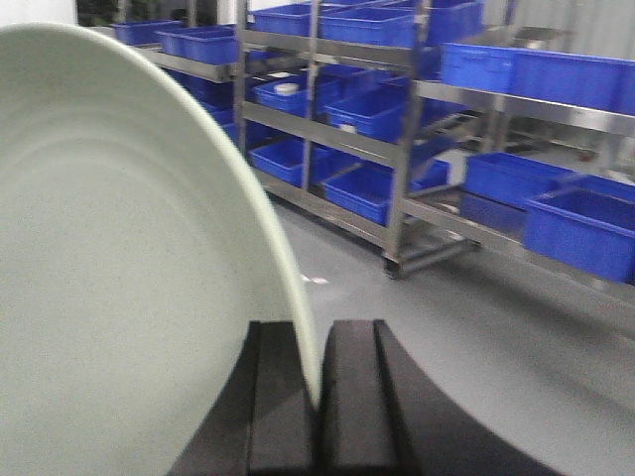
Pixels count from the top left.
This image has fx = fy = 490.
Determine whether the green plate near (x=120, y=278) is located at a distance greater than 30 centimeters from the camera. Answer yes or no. no
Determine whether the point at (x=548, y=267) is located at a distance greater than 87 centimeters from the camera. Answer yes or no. yes
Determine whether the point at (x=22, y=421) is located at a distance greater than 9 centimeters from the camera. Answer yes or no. yes
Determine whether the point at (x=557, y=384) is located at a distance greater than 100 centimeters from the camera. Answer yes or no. yes
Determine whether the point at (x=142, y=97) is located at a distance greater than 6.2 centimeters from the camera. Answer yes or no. yes
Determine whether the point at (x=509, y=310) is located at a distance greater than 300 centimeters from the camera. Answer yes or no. no
